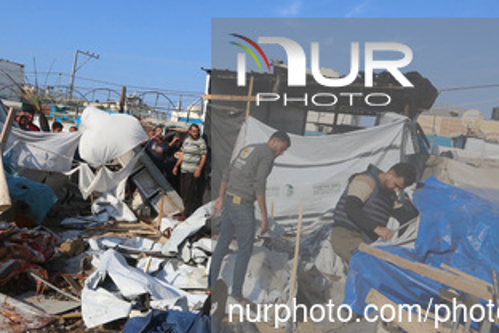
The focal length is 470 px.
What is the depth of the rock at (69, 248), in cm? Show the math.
Opposite edges: (56, 249), (85, 245)
Real span ≈ 34.0 cm
Span in pixels = √((85 - 56)² + (249 - 245)²) = 29 px
Distance from the camera = focal length × real span / span in pixels = 470 × 34.0 / 29 = 551.0 cm
